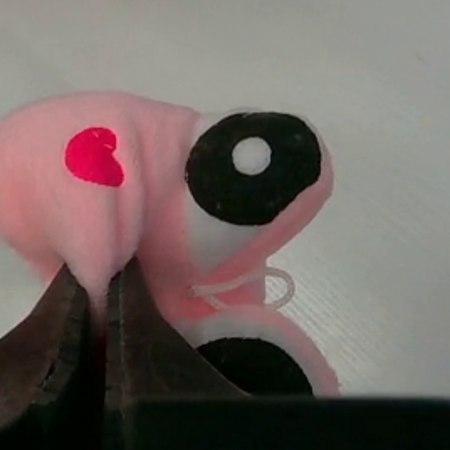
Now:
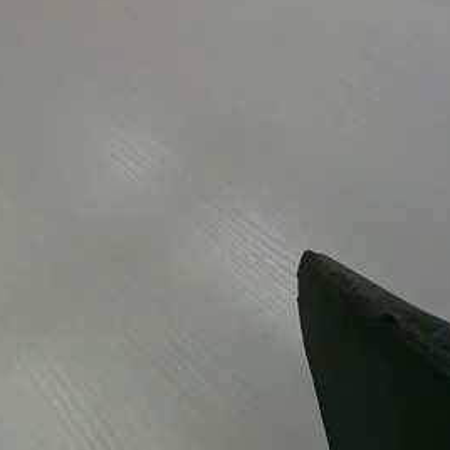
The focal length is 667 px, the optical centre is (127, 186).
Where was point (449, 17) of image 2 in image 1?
[445, 118]
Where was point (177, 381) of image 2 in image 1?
out of view
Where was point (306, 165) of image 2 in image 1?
[300, 259]
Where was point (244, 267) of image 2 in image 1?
hidden
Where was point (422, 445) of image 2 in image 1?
on the gripper
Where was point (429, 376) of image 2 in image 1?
on the gripper
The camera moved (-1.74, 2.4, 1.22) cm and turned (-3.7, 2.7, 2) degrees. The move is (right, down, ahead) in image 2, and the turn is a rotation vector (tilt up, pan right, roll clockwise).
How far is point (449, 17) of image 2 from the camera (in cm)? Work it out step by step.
Match in image 1: (445, 118)
Lens distortion: small
Without the rotation = (445, 118) rotated by (3.7, -2.7, -2) degrees = (407, 66)
Shift in y = 66 − 17 = 49 px
Pixels from centre = 66 − 186 = -120 px
Depth = (focal length × move down − pixels from centre × move ahead) / shift = (667 × 2.4 − (-120) × 1.22) / 49 = (1600.8 − (-146.4)) / 49 = 1747.2 / 49 = 35.7 cm
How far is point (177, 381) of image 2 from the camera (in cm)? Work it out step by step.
Match in image 1: out of view, so can't triangulate
Estimated depth ≈ 33.4 cm
